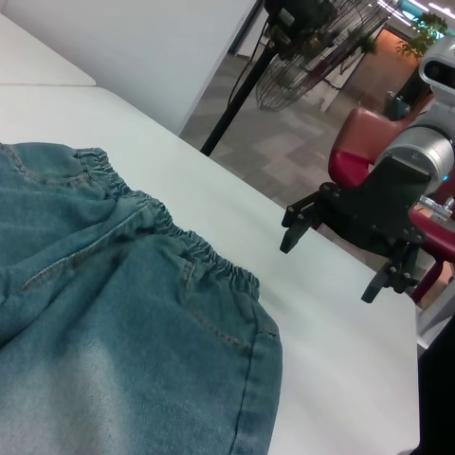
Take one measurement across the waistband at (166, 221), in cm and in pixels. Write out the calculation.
Real size ≈ 21.5 cm
Edge pixels: (79, 149), (257, 297)
Apparent size = √((257 - 79)² + (297 - 149)²) = 231 px
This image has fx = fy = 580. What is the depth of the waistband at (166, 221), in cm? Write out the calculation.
Depth = focal length · real size / apparent size = 580 · 21.5 / 231 = 54.0 cm
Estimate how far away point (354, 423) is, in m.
0.468
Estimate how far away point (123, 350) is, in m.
0.372
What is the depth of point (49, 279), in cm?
37.9
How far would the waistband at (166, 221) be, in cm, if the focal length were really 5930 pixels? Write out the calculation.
Depth = focal length · real size / apparent size = 5930 · 21.5 / 231 = 551.9 cm
